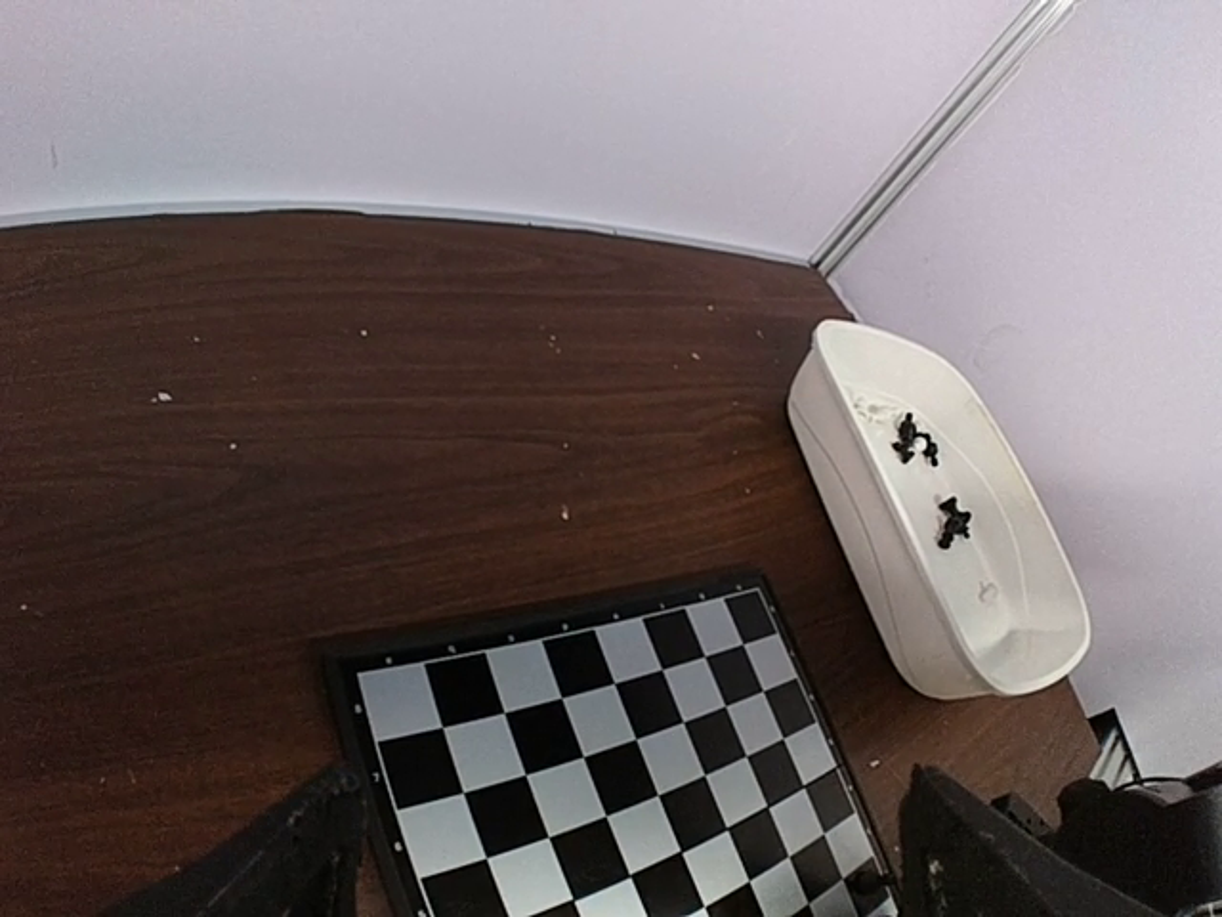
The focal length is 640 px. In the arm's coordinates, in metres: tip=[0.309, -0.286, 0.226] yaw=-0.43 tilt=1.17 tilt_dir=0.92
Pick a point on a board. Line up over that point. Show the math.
Board: pixel (621, 755)
Where the gripper would land: (419, 867)
Offset right in the picture: about 0.094 m
Offset up in the picture: about 0.067 m
Picture right, in the arm's axes = (cos(yaw), sin(yaw)) = (cos(-0.43), sin(-0.43)) = (0.909, -0.417)
Picture up, in the arm's axes = (-sin(yaw), cos(yaw)) = (0.417, 0.909)
Move = offset right * picture right + offset up * picture up = 0.094 * (0.909, -0.417) + 0.067 * (0.417, 0.909) = (0.113, 0.022) m
Goal = tip + move = (0.309, -0.286) + (0.113, 0.022) = (0.422, -0.264) m
Distance to move = sqrt(0.113^2 + 0.022^2) = 0.115 m
Already lined up (within 0.02 m)? 0.115 >= 0.02, so no
